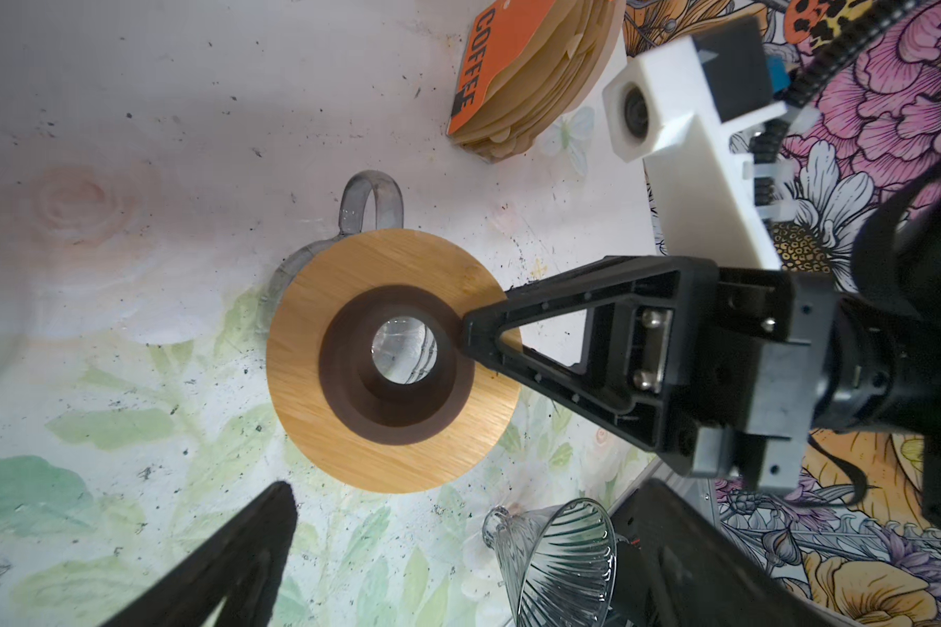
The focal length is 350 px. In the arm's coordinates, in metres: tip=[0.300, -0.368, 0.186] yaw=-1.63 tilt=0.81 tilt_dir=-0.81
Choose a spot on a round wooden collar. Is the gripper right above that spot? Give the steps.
Round wooden collar: pixel (374, 259)
Going straight down, the gripper lands at: (380, 450)
Error right in the picture ~ -0.008 m
Error up in the picture ~ 0.070 m
Picture right, in the arm's axes = (cos(yaw), sin(yaw)) = (cos(-1.63), sin(-1.63)) = (-0.059, -0.998)
Picture up, in the arm's axes = (-sin(yaw), cos(yaw)) = (0.998, -0.059)
Move = error right * picture right + error up * picture up = -0.008 * (-0.059, -0.998) + 0.070 * (0.998, -0.059) = (0.070, 0.004) m
Target = tip + move = (0.300, -0.368) + (0.070, 0.004) = (0.370, -0.364) m
Length of the move = sqrt(0.070**2 + 0.004**2) = 0.070 m
Lined up (within 0.02 m)? 0.070 >= 0.02, so no
